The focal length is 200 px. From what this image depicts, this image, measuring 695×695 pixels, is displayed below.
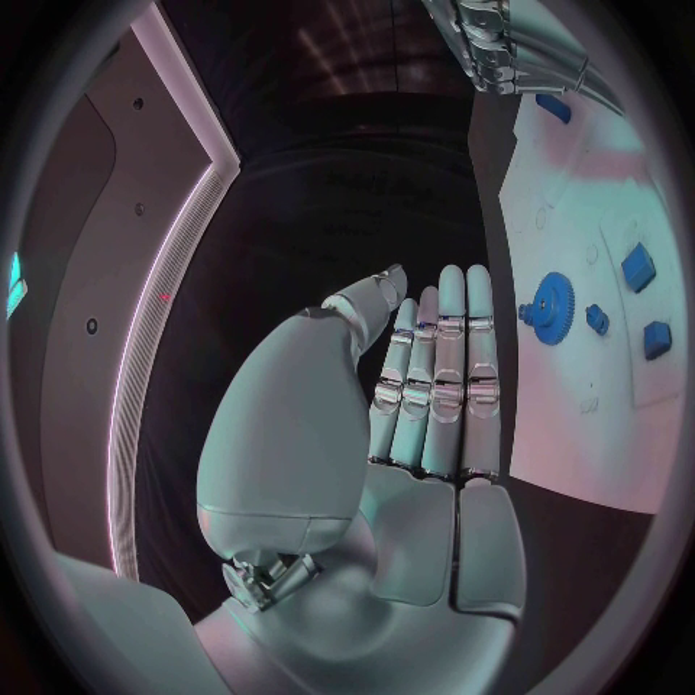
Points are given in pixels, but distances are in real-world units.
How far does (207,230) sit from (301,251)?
3.024ft

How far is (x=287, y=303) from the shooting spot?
86.8cm

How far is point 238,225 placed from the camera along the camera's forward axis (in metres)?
1.08

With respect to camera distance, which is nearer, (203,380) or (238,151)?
(203,380)

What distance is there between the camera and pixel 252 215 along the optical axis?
3.498 feet

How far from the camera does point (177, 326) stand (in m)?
1.01

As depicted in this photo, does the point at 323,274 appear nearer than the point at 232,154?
Yes

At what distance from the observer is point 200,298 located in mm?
1009

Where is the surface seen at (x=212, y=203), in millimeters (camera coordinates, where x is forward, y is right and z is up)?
(1157, -1073, 906)

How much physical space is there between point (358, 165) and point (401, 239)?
20.75 inches

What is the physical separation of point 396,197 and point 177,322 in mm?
1475

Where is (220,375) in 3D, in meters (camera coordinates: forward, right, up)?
(0.873, -0.654, -0.111)

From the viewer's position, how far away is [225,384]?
2.809 ft

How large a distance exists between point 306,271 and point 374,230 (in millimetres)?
352

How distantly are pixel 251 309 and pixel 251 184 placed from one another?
88.2cm

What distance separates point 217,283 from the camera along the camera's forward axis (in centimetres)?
100.2

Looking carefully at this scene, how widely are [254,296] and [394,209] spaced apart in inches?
30.72

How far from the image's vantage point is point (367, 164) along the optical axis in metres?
0.97

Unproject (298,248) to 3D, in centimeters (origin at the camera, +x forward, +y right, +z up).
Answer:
(92.2, -25.4, 40.1)

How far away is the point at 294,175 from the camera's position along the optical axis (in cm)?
106.5
